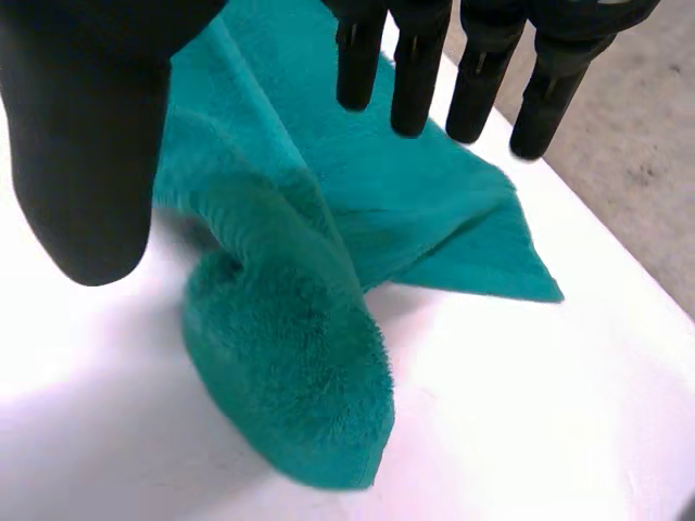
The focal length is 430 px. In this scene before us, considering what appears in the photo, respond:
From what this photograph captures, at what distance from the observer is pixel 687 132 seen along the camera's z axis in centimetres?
48.2

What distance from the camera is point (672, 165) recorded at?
1.629 feet

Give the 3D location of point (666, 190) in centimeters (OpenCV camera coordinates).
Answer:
(38.4, -7.9, 50.4)

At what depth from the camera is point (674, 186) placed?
1.633ft

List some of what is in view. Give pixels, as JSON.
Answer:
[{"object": "towel", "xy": [281, 327]}]

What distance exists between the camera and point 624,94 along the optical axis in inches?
20.38

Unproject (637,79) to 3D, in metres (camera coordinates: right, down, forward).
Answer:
(0.350, -0.211, 0.504)

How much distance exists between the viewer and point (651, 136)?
19.95 inches

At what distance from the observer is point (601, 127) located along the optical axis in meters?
0.543

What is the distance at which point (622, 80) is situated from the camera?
1.692ft

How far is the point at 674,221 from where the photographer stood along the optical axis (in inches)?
19.73
